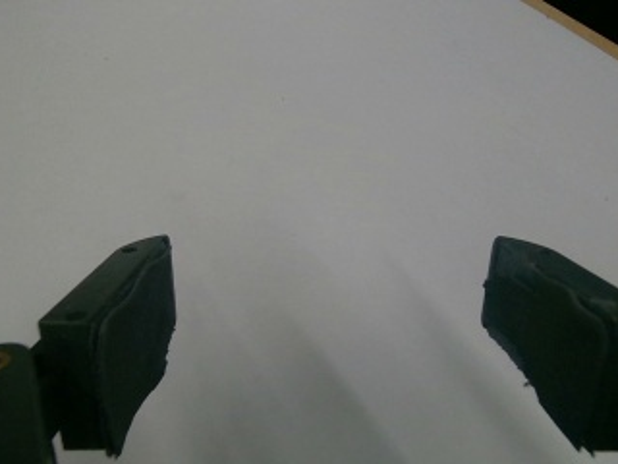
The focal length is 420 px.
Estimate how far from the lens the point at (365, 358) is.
13.8 cm or so.

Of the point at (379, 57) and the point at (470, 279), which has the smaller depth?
It's the point at (470, 279).

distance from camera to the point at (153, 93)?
It's about 19.4 cm away.

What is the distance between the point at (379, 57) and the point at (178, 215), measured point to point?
17.2 cm or so.

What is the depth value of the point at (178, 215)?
Approximately 15.6 cm.

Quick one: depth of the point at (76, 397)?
I'd say 6.2 cm.

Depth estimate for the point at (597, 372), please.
The point at (597, 372) sits about 6.6 cm away.

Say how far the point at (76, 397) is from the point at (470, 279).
Estimated: 14.5 cm.

